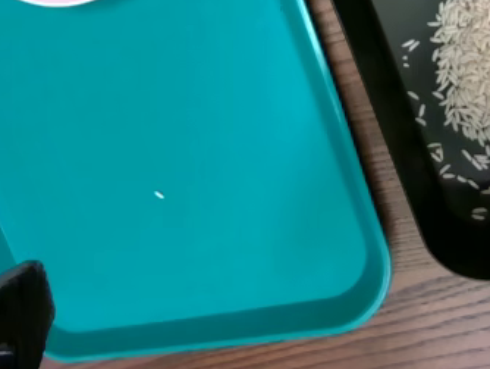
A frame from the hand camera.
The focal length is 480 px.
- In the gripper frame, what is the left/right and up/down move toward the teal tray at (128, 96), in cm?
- Left 9.3 cm, down 4.1 cm
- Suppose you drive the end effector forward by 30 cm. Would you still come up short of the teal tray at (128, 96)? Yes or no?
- No
